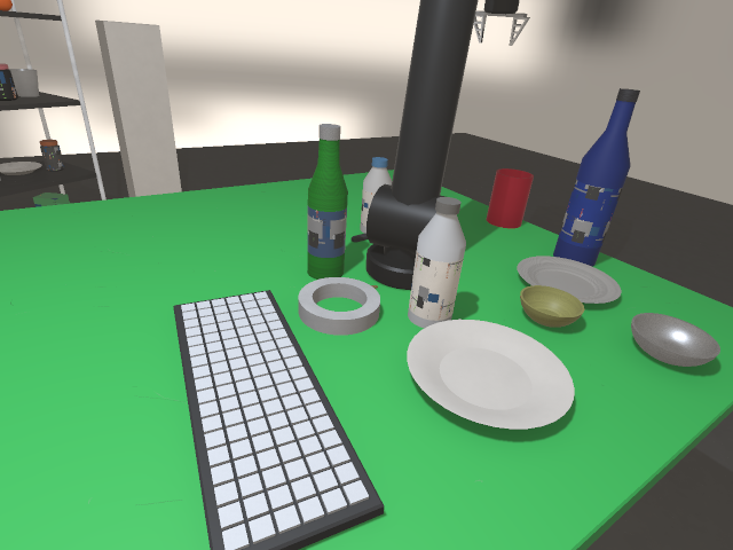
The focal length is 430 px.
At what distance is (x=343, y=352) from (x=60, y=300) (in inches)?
15.51

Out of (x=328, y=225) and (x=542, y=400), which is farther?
(x=328, y=225)

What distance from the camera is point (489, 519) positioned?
35.4cm

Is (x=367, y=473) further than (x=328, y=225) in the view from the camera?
No

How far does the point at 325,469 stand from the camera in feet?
1.21

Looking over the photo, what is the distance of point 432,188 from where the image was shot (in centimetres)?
63.9

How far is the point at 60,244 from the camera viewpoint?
73.0 cm

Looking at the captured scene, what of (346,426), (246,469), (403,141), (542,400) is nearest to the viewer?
(246,469)

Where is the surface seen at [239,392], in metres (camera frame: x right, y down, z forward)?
(-0.128, 0.118, 0.436)

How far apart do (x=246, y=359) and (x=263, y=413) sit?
8.6 centimetres

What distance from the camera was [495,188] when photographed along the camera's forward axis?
0.94 metres

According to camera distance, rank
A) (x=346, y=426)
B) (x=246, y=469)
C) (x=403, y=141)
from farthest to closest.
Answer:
(x=403, y=141) → (x=346, y=426) → (x=246, y=469)

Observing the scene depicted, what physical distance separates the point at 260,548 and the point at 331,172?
0.46 m

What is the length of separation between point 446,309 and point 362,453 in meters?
0.24

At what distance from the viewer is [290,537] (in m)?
0.32

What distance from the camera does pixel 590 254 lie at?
30.95 inches

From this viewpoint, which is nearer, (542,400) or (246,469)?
(246,469)

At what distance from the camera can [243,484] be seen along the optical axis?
13.68 inches

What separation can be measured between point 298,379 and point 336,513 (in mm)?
155

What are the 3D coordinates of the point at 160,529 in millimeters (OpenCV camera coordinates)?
(-156, 193, 328)

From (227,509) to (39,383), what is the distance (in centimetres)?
27.3

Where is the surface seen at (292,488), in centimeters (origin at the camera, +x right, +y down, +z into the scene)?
(-5.9, 17.2, 34.8)

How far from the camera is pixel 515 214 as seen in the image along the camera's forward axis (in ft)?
3.08
